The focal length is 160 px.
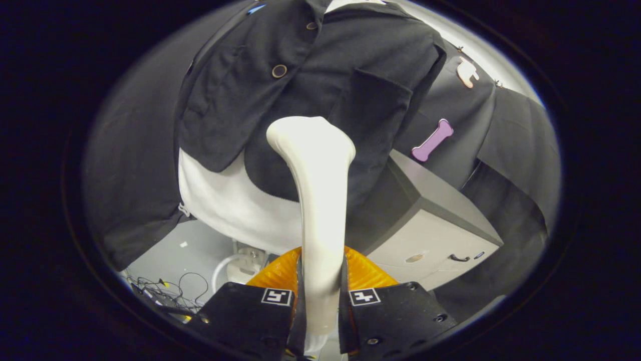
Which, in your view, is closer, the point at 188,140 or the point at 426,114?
the point at 188,140

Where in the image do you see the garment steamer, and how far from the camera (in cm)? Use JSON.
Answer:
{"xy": [315, 200], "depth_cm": 11.9}

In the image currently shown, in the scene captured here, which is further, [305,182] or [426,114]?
[426,114]

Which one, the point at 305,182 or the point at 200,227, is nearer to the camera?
the point at 305,182

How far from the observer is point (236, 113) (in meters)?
0.180

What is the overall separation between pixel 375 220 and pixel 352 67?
25.4cm

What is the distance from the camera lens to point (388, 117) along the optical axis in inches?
7.43

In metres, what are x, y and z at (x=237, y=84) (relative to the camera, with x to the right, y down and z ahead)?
(-0.125, -0.168, 0.165)

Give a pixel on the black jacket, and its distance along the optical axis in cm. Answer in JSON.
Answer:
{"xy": [320, 65], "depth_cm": 15.6}

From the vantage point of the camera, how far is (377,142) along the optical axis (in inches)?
8.25

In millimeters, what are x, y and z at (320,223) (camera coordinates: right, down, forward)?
(-3, 30, 115)

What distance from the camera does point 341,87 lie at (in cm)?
17.2

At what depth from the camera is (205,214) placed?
28.7 centimetres

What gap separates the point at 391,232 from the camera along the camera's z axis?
202 millimetres

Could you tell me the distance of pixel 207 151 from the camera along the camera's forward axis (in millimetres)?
203

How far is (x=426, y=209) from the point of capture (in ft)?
0.581

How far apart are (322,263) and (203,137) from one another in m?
0.260

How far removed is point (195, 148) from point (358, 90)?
268 millimetres

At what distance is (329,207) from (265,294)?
7.9 centimetres
